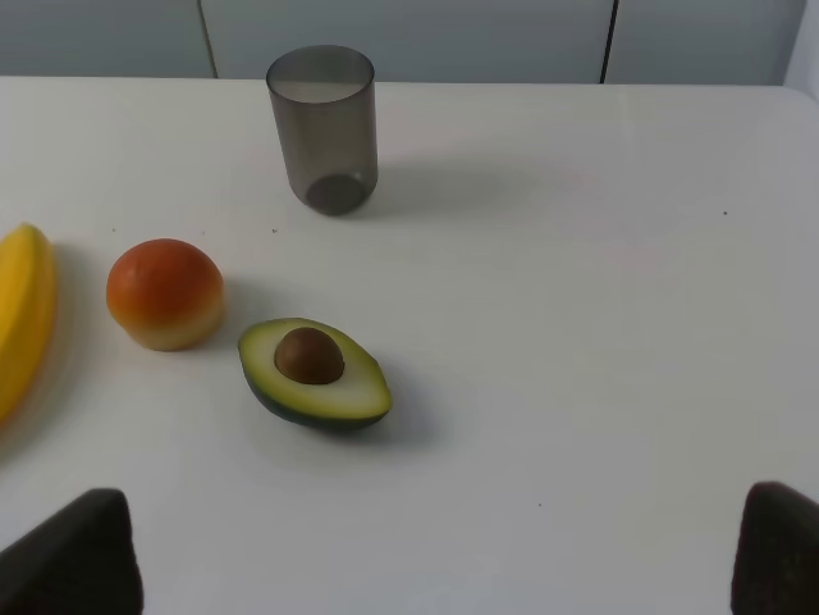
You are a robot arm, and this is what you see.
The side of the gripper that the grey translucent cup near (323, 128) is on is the left.
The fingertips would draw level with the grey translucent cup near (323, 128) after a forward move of 0.41 m.
